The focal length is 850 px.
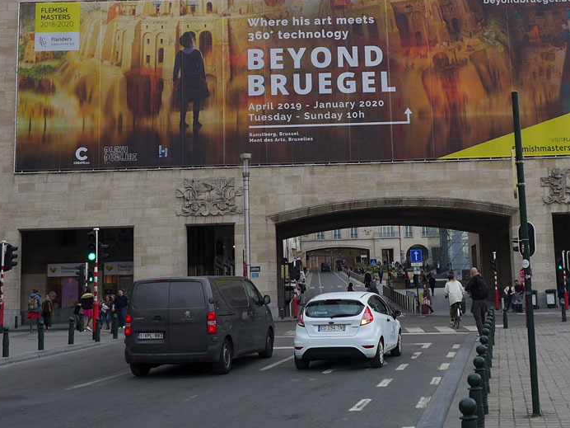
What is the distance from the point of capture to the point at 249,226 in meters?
41.5

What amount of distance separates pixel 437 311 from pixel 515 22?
15374 millimetres

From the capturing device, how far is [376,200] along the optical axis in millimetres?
41389

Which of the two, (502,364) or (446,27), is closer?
(502,364)

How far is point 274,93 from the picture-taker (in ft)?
136

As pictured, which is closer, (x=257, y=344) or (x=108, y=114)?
(x=257, y=344)

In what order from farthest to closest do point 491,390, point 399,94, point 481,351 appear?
1. point 399,94
2. point 491,390
3. point 481,351

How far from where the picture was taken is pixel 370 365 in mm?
17610

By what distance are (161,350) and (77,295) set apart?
1160 inches

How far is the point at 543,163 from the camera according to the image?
41338 mm

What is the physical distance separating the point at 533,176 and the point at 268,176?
13.1m

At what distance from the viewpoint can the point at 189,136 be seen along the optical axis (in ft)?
136

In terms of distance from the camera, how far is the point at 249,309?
18.7 meters

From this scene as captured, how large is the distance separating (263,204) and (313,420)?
3093cm

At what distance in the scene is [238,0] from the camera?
42.5 meters

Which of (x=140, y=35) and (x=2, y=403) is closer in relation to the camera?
(x=2, y=403)

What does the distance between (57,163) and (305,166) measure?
39.3ft

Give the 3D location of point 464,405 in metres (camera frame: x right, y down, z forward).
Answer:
(1.42, 1.50, 6.65)

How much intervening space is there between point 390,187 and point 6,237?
734 inches

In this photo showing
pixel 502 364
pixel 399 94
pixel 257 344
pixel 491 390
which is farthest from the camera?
pixel 399 94

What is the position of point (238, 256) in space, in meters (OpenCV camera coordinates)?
(-2.22, 2.06, 41.71)

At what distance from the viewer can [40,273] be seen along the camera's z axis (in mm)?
45356

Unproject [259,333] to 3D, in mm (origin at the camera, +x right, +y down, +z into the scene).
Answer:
(-562, 2676, 19320)
